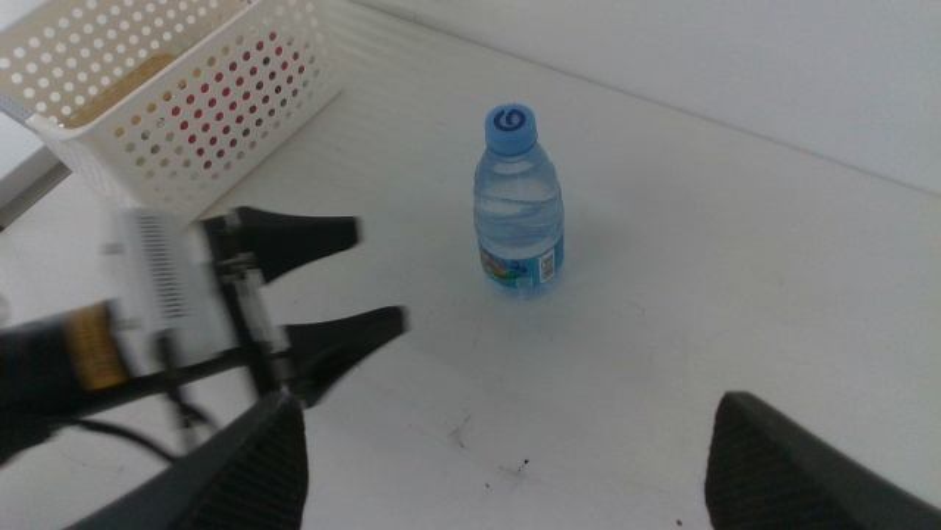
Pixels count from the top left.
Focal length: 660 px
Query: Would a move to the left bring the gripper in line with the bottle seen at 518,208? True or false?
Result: false
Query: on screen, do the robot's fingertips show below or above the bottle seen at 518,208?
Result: below
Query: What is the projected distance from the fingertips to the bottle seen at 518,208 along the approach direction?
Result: 33.2 cm
